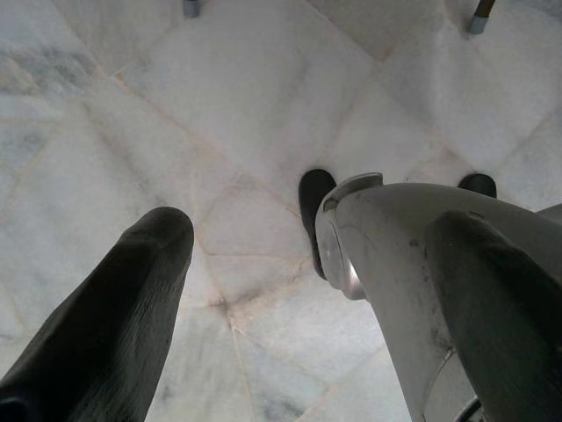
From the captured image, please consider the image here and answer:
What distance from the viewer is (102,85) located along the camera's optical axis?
0.58 m

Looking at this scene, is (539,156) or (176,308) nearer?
(176,308)

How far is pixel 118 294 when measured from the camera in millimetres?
64

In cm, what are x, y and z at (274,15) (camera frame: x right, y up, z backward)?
(-1.6, 30.7, -56.0)

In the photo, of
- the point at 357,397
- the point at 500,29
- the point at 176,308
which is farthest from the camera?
the point at 357,397

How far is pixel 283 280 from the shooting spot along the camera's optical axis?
616mm

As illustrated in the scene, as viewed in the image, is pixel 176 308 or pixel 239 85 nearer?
pixel 176 308

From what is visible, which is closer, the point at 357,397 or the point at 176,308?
the point at 176,308

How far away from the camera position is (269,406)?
0.65 m

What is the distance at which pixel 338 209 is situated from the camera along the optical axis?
0.861ft

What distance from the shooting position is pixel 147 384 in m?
0.07

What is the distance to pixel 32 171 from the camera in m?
0.60

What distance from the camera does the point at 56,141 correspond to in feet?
1.94

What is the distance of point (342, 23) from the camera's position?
562mm

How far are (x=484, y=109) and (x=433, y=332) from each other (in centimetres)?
58.5

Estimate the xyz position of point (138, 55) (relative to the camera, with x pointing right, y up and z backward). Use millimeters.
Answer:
(-234, 249, -571)

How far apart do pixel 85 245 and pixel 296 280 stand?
368mm

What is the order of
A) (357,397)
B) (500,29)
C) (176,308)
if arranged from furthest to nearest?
(357,397)
(500,29)
(176,308)

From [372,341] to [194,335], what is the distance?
0.31 m

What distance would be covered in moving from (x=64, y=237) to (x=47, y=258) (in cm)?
4.9

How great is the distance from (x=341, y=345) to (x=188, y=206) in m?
0.36

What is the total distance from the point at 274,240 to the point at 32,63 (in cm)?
48.6

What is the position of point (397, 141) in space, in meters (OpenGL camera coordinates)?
(0.185, 0.115, -0.587)
